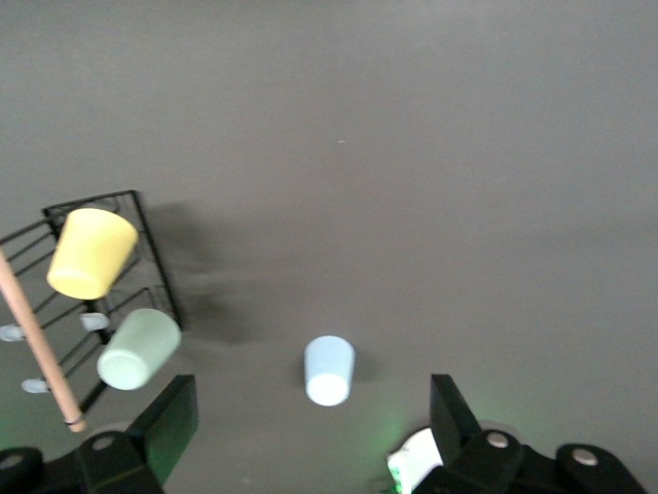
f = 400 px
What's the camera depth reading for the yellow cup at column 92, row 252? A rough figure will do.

42 cm

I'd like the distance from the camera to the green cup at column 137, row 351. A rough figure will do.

47 cm

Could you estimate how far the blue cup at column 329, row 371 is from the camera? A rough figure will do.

56 cm

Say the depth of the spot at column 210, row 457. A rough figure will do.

73 cm

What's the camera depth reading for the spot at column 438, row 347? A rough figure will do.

63 cm

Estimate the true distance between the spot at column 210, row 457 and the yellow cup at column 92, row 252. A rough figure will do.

49 cm

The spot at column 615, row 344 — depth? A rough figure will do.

63 cm

